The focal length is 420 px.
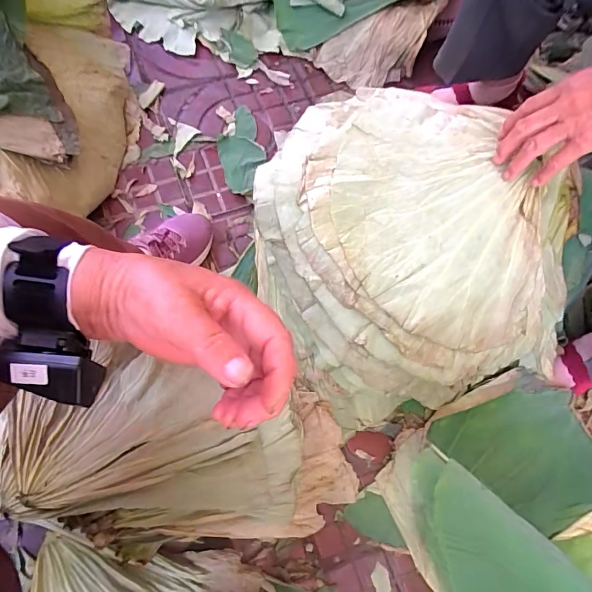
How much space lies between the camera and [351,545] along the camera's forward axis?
61.9 cm

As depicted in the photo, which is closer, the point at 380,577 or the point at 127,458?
the point at 127,458

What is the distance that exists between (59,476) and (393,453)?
1.606ft

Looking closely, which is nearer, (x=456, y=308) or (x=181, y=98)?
(x=456, y=308)

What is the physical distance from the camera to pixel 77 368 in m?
0.24

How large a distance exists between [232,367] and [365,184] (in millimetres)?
464

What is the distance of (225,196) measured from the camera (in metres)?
0.82

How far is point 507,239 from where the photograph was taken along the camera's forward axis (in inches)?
21.96

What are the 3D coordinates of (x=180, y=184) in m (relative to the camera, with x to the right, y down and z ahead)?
(-0.222, -0.208, 0.813)

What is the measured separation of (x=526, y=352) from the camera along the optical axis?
615 mm

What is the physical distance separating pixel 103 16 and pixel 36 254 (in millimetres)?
785

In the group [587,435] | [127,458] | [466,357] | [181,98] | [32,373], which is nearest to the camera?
[32,373]

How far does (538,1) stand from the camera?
22.54 inches

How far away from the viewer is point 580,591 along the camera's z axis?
339 millimetres

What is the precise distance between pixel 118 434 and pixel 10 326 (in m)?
0.36

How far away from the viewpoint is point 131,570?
54.6cm

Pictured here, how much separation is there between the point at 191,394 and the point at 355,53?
0.76m

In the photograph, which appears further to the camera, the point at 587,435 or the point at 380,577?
the point at 587,435

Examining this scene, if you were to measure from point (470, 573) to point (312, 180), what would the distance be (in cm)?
49.4

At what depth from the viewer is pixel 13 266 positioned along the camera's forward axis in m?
0.23

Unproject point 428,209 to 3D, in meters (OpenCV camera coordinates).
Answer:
(0.168, -0.108, 0.586)

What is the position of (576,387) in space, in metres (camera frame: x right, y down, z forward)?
(0.430, 0.147, 0.694)

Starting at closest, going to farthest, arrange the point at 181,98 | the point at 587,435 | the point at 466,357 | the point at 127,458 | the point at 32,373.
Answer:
the point at 32,373 < the point at 127,458 < the point at 466,357 < the point at 587,435 < the point at 181,98
